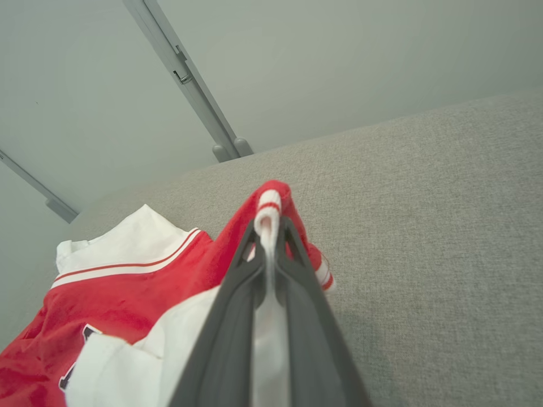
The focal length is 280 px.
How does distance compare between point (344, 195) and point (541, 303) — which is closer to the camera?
point (541, 303)

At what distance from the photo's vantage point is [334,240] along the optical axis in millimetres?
219

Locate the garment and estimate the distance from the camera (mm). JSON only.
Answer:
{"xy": [124, 293], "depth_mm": 225}

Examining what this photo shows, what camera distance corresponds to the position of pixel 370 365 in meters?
0.154

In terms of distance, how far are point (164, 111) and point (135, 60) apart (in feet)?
0.421

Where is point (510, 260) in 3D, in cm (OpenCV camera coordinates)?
(13.7, 3.3, 16.3)

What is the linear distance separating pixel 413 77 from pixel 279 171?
374 mm

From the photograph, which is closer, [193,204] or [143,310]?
[143,310]

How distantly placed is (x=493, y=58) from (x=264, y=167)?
44.2 centimetres

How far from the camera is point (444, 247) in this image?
18.4 cm

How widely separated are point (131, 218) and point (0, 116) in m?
0.895

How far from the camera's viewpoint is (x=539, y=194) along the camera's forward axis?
18.3 centimetres

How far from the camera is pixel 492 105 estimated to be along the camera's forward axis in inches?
10.28

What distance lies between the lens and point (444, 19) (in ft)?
1.454

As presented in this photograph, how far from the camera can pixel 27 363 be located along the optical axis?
215 millimetres

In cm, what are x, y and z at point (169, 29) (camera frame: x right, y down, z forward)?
(-20.4, -34.9, 54.6)

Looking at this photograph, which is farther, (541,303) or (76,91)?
(76,91)

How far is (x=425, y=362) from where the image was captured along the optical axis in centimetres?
14.6
